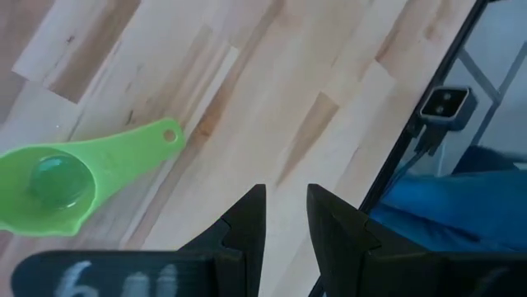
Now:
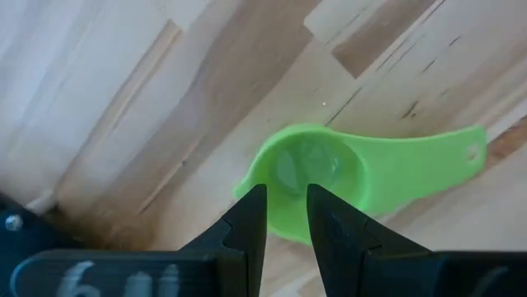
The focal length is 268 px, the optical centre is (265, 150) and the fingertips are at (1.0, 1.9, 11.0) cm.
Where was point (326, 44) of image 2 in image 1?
[42, 82]
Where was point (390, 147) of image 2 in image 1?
[100, 144]
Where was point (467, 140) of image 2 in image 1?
[162, 130]
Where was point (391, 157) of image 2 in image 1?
[103, 152]
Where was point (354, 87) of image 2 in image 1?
[78, 109]
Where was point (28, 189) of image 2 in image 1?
out of view
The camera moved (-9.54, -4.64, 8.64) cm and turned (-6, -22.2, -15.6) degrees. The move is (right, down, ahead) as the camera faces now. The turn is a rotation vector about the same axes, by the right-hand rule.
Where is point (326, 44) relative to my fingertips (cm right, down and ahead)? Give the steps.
In image 1: (42, 82)
Lens distortion: small
Corrected for the turn = (42, 82) rotated by (6, 22.2, 15.6) degrees = (199, 31)
Shift in x = 199 - 326 = -127 px
Pixels from centre = 199 - 265 = -66 px
Depth = (focal length · move right - pixels from centre · move ahead) / shift = (268 · (-9.54) - (-66) · 8.64) / (-127) = (-2556.72 - (-570.24)) / (-127) = -1986.48 / (-127) = 15.6 cm
Right of the camera = (x - centre x) · depth / focal length = (326 - 265) · 15.6 / 268 = 3.6 cm
Down from the camera = (y - centre y) · depth / focal length = (44 - 150) · 15.6 / 268 = -6.2 cm
From the fingertips = (right, down, depth) - fingertips = (3.6, -6.2, 15.6) - (1.0, 1.9, 11.0) = (2.6, -8.1, 4.6) cm
Is that point where the fingertips would close? no
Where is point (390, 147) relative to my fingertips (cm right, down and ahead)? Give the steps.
In image 1: (100, 144)
Lens distortion: small
Corrected for the turn = (100, 144) rotated by (6, 22.2, 15.6) degrees = (228, 93)
Shift in x = 228 - 390 = -162 px
Pixels from centre = 228 - 265 = -37 px
Depth = (focal length · move right - pixels from centre · move ahead) / shift = (268 · (-9.54) - (-37) · 8.64) / (-162) = (-2556.72 - (-319.68)) / (-162) = -2237.04 / (-162) = 13.8 cm
Right of the camera = (x - centre x) · depth / focal length = (390 - 265) · 13.8 / 268 = 6.4 cm
Down from the camera = (y - centre y) · depth / focal length = (147 - 150) · 13.8 / 268 = -0.2 cm
From the fingertips = (right, down, depth) - fingertips = (6.4, -0.2, 13.8) - (1.0, 1.9, 11.0) = (5.4, -2.1, 2.8) cm
Is that point where the fingertips would close? no
